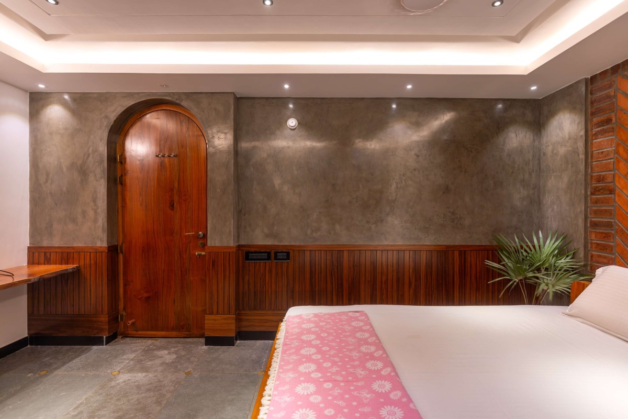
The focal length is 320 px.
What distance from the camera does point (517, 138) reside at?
374cm

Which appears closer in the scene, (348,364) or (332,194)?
(348,364)

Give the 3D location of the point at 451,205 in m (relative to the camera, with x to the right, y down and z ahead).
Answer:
(1.62, -0.05, 3.74)

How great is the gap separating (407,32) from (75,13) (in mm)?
2709

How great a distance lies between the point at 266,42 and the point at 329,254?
7.59ft

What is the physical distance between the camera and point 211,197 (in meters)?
3.52

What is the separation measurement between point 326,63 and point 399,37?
719 millimetres

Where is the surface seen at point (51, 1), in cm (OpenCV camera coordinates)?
(-194, -153, 234)

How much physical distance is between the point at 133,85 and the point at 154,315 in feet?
8.41

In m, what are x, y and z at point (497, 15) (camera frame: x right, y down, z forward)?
(1.47, -1.54, 2.53)

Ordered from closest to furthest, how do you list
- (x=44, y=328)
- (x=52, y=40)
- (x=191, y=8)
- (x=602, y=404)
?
(x=602, y=404) < (x=191, y=8) < (x=52, y=40) < (x=44, y=328)

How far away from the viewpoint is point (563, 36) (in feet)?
9.14

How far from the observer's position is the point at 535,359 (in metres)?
1.63

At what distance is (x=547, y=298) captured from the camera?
346cm

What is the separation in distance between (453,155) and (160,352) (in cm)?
389

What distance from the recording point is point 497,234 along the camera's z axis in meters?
3.72

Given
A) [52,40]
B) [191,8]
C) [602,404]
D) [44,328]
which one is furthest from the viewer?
[44,328]

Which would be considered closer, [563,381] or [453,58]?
[563,381]

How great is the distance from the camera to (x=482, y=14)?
8.22 ft

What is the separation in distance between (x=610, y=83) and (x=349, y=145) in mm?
2447

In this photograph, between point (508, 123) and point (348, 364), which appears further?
point (508, 123)

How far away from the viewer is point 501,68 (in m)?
3.09

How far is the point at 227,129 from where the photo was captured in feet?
11.6
